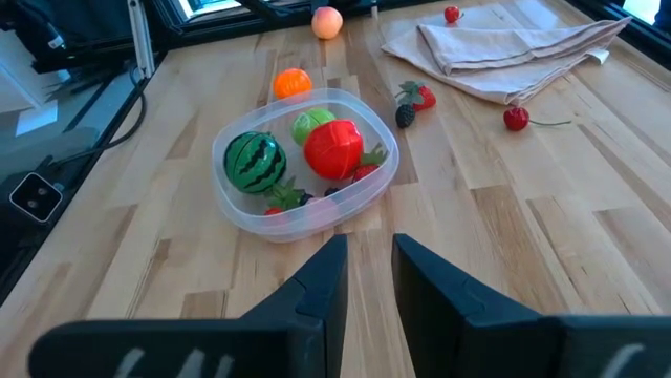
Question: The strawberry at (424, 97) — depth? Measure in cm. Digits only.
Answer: 39.4

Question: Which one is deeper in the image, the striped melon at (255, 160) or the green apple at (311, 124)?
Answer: green apple

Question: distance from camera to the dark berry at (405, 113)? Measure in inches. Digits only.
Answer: 15.1

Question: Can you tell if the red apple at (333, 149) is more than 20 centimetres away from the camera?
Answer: Yes

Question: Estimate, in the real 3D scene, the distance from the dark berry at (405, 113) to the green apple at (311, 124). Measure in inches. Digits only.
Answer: 4.3

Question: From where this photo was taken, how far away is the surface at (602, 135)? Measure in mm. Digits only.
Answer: 339

